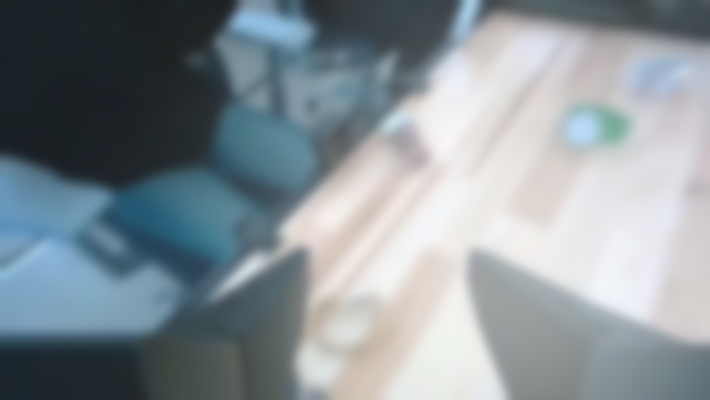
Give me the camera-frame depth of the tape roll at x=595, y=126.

About 37.7cm.

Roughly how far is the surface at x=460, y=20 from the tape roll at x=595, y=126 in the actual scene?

About 30.5cm.

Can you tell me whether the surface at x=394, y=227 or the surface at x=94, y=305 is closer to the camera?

The surface at x=394, y=227.

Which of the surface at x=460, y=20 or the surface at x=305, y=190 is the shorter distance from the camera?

The surface at x=305, y=190.

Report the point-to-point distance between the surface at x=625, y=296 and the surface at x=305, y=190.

About 31.7cm.

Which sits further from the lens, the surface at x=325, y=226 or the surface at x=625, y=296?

The surface at x=325, y=226.

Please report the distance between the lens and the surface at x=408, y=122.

About 42.4cm.

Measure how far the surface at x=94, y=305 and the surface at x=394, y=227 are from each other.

About 98.1cm.

